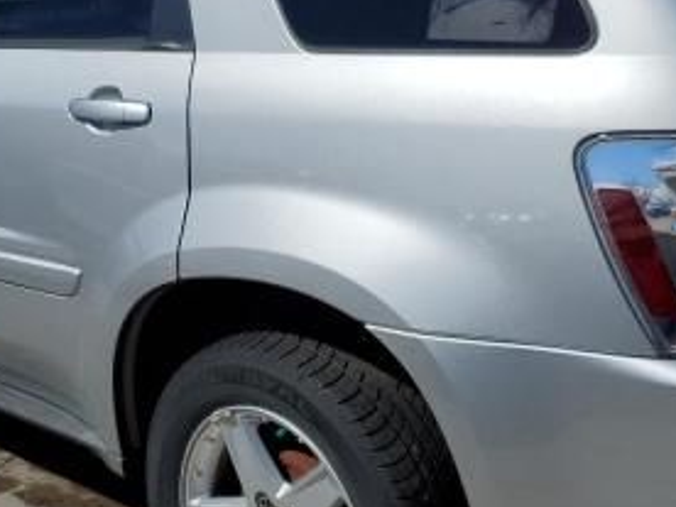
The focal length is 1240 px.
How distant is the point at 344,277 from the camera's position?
6.83 feet

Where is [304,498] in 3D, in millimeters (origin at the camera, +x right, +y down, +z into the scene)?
(-63, 463, 2346)

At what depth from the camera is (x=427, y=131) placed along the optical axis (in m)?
2.02

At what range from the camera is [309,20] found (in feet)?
7.46

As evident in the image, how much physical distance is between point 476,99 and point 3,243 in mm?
1329

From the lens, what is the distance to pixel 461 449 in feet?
6.70

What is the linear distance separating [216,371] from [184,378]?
109mm

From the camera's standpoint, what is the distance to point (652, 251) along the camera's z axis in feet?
6.06

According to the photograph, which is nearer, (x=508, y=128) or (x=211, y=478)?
(x=508, y=128)

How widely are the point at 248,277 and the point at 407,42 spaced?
51 centimetres

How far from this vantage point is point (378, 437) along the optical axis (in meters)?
2.13

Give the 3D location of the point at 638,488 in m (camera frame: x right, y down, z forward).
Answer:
(0.46, 0.36, 1.92)

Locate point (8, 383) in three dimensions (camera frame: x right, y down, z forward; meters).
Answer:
(-0.82, 0.32, 3.06)

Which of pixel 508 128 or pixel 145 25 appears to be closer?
pixel 508 128

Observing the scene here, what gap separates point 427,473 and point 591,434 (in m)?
0.32

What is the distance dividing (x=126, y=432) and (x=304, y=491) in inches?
22.4

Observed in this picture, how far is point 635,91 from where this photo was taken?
1853 mm

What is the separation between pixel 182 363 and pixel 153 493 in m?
0.28

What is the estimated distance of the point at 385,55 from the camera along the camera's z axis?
6.99 feet

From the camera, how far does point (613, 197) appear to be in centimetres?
185

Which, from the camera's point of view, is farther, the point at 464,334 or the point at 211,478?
the point at 211,478
